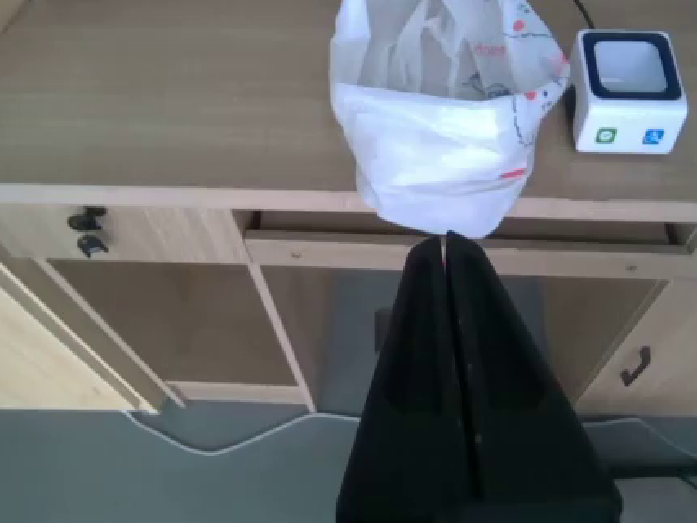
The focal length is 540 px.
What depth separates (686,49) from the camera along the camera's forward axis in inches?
25.08

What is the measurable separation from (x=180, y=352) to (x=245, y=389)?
0.153 meters

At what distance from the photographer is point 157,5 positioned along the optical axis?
74.3 cm

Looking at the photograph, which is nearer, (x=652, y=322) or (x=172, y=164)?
(x=172, y=164)

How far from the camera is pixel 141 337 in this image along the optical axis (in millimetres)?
972

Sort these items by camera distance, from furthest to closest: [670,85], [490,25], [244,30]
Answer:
[244,30] > [490,25] > [670,85]

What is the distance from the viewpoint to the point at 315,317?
106.7cm

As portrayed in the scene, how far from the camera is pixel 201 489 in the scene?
42.06 inches

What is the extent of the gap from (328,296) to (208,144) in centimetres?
67.9

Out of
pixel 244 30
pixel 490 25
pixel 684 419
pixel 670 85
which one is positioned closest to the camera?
pixel 670 85

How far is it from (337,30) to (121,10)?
0.300 m

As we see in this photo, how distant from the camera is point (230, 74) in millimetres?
647

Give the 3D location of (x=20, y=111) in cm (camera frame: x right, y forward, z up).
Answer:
(-35.9, 62.7, 16.3)

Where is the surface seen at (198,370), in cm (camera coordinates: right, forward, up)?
(-29.2, 107.9, -21.3)

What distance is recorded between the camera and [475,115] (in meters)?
0.434

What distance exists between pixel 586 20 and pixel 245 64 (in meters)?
0.414

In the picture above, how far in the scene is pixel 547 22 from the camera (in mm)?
676

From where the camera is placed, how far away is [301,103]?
1.997 feet

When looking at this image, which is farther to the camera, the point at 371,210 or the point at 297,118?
the point at 297,118

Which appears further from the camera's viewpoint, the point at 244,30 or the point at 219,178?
the point at 244,30

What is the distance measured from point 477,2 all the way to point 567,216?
0.273 m

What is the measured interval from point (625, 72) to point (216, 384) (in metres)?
0.869

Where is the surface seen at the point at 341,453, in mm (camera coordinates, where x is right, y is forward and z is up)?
(-14, 1090, -388)
